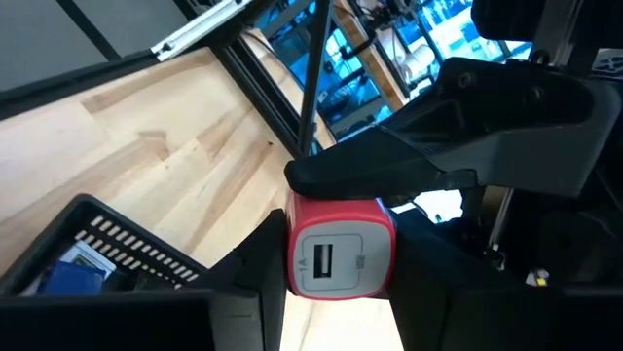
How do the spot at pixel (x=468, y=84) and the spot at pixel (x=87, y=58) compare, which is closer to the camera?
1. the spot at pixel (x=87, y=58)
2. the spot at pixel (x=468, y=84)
2. the spot at pixel (x=468, y=84)
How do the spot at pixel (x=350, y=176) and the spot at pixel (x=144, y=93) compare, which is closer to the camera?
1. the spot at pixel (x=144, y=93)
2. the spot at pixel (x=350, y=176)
2. the spot at pixel (x=350, y=176)
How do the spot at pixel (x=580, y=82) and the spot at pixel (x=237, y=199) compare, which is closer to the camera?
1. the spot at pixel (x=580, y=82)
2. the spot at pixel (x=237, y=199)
1. the spot at pixel (x=580, y=82)
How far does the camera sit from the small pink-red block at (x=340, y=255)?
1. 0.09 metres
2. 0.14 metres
1. 0.09 metres
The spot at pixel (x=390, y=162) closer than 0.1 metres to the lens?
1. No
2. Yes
2. Yes
